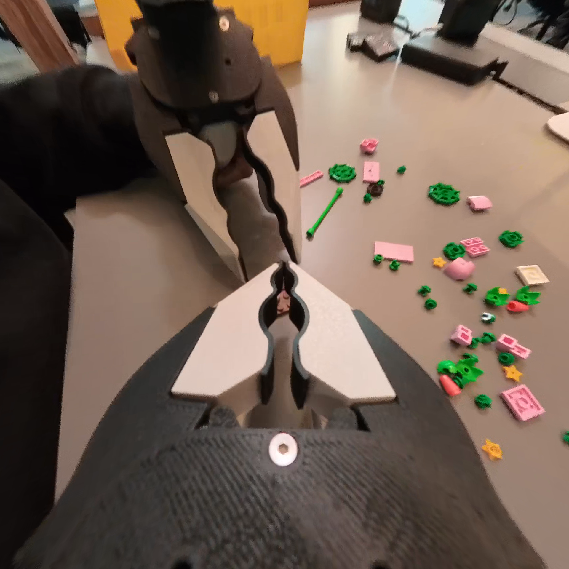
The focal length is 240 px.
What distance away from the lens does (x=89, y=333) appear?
0.177m

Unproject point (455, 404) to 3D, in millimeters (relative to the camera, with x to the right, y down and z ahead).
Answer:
(107, 75, 149)

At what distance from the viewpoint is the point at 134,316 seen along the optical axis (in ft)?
0.602

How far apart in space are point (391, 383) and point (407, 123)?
0.359m

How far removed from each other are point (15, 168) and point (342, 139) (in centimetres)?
33.6

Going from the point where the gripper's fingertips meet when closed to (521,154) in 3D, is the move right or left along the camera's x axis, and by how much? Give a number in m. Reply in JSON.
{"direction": "right", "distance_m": 0.268}

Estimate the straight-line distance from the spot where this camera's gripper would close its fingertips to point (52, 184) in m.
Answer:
0.262

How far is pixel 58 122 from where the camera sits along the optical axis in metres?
0.217

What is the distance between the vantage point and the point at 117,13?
0.975 ft

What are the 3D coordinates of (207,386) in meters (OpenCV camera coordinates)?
(-0.021, 0.028, 0.066)

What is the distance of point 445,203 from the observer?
23.2 cm

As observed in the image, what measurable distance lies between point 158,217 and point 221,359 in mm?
212

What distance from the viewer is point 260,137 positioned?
0.514ft

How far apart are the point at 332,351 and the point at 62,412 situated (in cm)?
18.4

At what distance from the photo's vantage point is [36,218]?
199 mm

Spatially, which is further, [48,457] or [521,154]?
[521,154]

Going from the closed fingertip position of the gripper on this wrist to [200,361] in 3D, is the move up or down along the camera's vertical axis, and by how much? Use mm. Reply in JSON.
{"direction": "down", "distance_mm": 38}

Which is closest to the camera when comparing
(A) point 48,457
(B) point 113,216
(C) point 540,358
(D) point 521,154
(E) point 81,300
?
(A) point 48,457

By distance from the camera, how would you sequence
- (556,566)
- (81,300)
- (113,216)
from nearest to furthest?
(556,566)
(81,300)
(113,216)

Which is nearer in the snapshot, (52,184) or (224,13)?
(224,13)

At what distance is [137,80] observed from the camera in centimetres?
13.9

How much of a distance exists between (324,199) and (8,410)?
0.895 feet

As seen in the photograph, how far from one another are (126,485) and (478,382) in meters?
0.193

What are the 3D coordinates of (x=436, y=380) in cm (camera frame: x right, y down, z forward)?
(10.0, 6.3, 15.7)

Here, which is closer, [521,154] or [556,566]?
[556,566]

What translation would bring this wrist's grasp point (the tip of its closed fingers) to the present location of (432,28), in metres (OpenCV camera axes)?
(0.276, -0.461, 0.291)

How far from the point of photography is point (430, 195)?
0.238 metres
